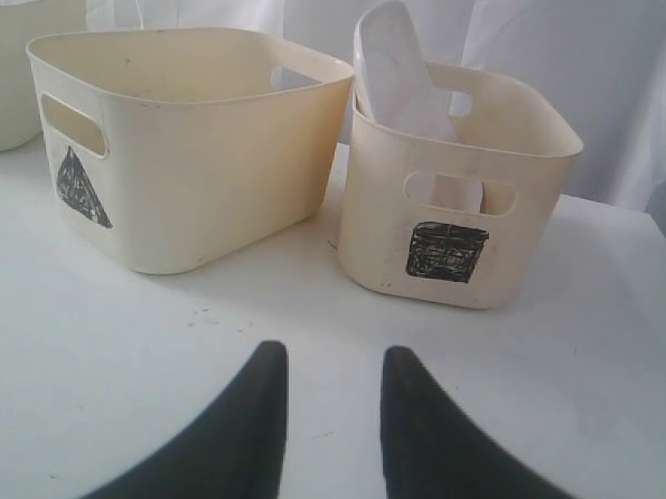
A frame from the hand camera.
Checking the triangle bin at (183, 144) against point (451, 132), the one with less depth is the triangle bin at (183, 144).
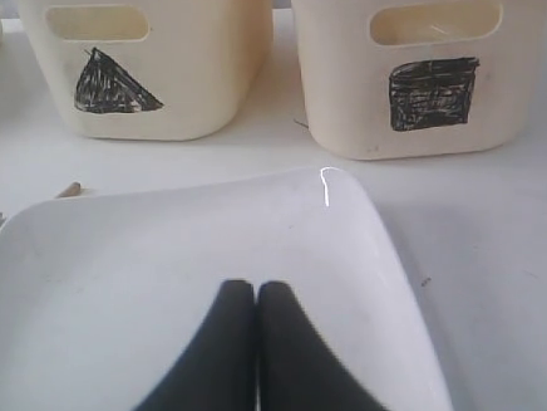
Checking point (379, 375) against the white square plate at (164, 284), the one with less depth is point (379, 375).
